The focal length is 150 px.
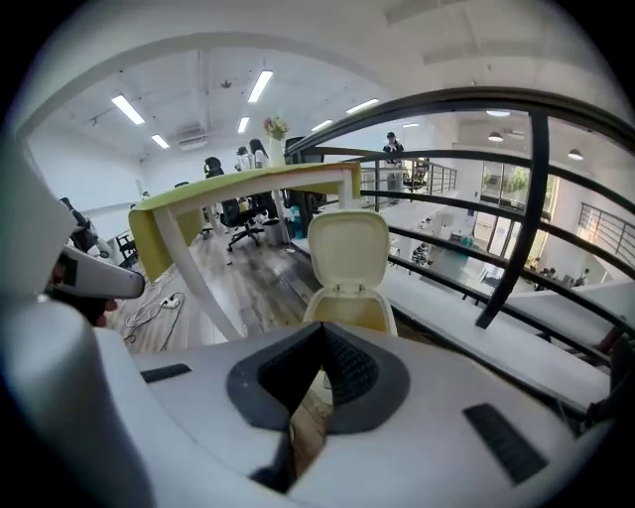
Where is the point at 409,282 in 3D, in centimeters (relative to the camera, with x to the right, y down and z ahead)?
(54.4, 19.5, 82.3)

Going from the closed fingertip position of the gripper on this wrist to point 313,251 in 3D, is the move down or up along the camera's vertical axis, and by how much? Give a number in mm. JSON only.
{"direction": "up", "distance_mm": 50}

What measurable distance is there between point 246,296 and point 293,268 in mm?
450

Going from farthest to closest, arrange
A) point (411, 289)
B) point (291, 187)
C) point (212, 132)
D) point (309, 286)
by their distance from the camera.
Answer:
point (212, 132) > point (309, 286) > point (411, 289) > point (291, 187)

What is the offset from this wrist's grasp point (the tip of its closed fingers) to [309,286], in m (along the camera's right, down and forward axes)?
(-0.071, 0.205, 0.944)

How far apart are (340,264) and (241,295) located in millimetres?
959

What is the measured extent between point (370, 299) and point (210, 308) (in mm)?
583

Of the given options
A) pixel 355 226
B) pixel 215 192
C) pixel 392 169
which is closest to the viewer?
pixel 355 226

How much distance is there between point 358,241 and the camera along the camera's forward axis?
33.3 cm

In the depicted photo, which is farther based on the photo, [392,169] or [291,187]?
[392,169]

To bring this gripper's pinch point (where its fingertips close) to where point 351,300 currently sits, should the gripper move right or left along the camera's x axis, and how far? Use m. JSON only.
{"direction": "right", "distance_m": 0.098}

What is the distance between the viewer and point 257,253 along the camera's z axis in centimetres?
163.8

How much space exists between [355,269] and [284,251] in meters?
1.320

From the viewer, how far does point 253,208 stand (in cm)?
173.4

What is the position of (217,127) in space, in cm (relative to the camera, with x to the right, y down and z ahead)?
(-355.3, -427.6, 370.6)

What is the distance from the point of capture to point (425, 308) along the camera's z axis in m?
0.640

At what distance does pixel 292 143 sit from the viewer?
1365 mm

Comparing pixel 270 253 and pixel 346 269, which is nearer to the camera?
pixel 346 269

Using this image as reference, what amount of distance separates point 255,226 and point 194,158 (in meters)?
4.834

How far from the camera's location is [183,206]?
328mm

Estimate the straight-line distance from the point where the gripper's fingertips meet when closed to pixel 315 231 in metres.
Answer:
0.250

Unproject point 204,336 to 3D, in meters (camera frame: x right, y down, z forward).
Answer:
(-0.694, 0.523, 0.696)

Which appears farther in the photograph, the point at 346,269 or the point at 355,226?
the point at 346,269

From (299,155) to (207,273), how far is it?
1.490 m

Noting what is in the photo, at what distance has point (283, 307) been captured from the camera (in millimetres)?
895

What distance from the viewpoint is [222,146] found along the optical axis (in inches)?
162.14

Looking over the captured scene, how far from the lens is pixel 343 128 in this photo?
0.684 m
